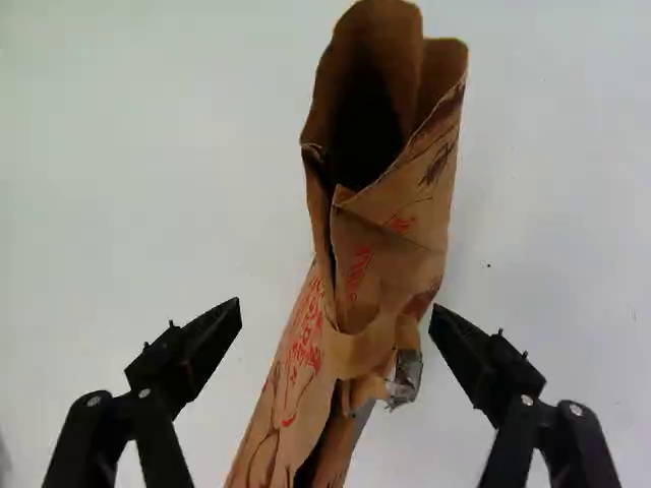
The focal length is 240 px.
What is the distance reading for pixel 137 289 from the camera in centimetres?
61.3

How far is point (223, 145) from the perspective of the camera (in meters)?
0.54

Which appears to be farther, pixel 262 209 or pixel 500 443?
pixel 262 209

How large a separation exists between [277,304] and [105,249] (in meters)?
0.52

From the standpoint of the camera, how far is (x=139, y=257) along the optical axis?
609 millimetres

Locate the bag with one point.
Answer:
[392,244]

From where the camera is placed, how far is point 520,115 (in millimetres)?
397

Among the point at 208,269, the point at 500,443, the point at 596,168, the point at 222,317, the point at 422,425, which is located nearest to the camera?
the point at 500,443

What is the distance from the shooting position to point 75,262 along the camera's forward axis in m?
0.67

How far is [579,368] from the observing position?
38.1cm

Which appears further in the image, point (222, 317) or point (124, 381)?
point (124, 381)

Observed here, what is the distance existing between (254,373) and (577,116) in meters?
0.76

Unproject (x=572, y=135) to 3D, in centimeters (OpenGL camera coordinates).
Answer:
(37.4, 18.5, -37.8)

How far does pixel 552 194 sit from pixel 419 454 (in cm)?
51.3

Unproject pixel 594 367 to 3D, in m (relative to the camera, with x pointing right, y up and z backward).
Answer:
(0.414, -0.185, -0.375)

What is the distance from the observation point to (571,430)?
0.298 ft

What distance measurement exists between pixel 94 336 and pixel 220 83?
74.5 cm

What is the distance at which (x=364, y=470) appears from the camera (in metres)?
0.47
